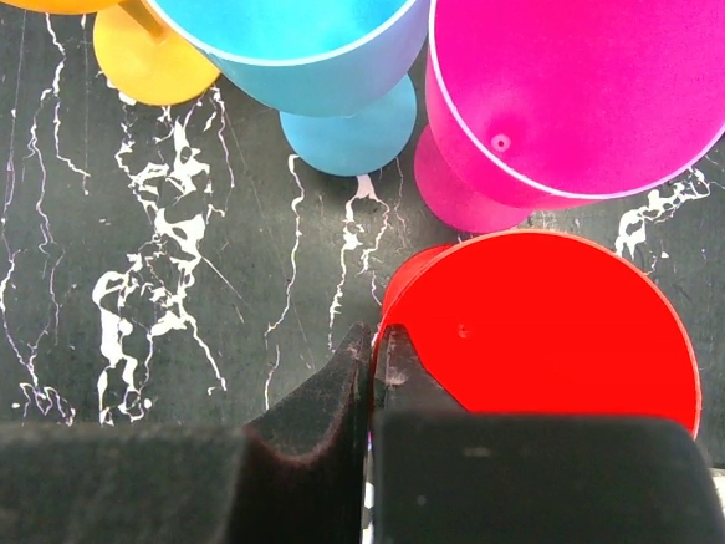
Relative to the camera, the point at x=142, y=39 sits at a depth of 30.2 centimetres.
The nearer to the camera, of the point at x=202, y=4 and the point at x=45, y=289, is the point at x=202, y=4.
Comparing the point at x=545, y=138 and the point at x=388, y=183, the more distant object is the point at x=388, y=183.
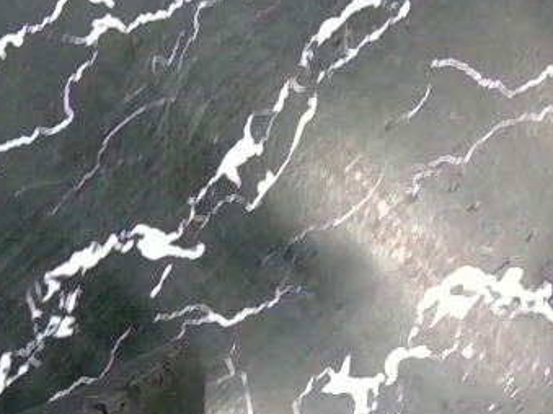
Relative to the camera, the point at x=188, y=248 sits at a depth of 24.5 centimetres.
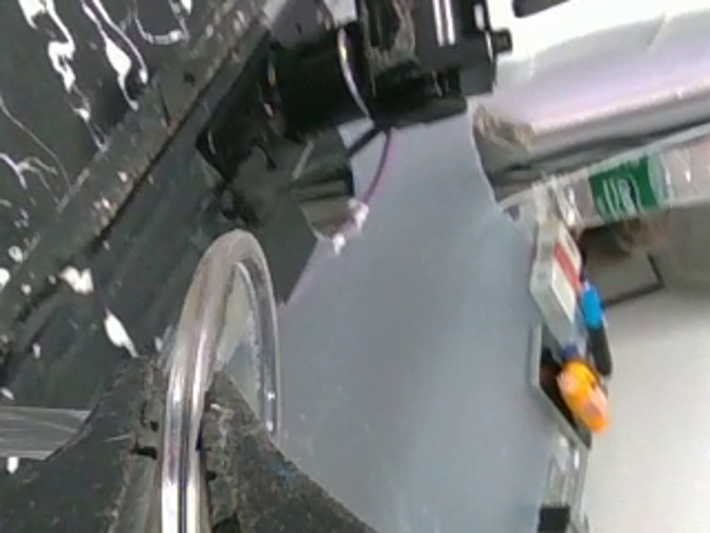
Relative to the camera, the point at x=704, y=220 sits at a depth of 322.3 centimetres.
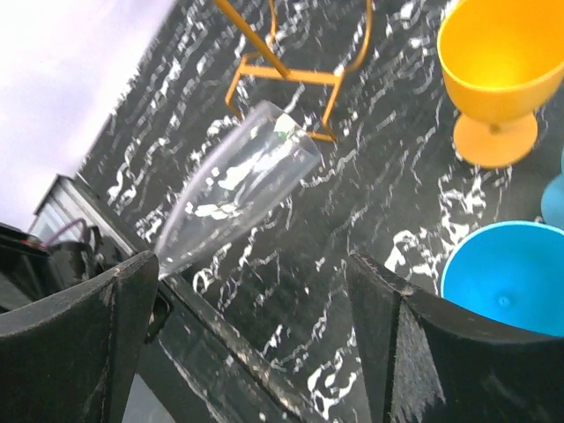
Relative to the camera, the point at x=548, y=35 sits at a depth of 27.6 centimetres.
